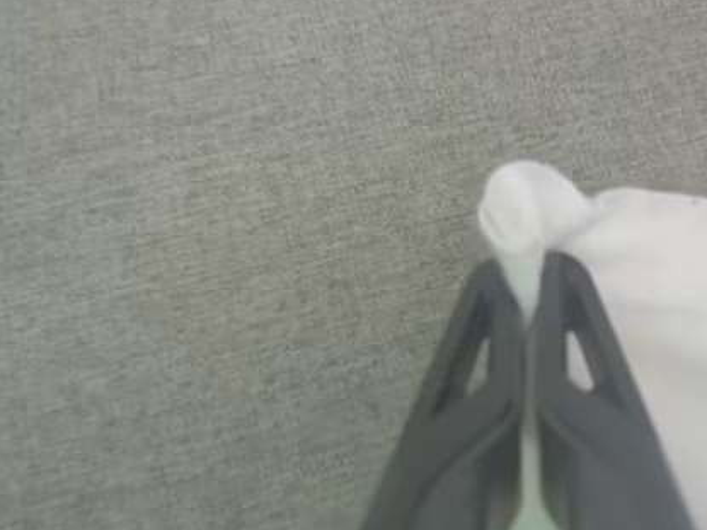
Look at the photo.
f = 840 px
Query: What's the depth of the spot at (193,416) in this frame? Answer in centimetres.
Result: 17.1 cm.
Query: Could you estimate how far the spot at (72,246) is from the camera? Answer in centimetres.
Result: 18.4 cm.
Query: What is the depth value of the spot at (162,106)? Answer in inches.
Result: 7.5 in.
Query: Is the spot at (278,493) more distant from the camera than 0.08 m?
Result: Yes.
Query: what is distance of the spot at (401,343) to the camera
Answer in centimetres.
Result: 16.8 cm.
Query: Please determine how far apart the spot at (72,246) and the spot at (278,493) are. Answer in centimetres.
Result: 6.5 cm.
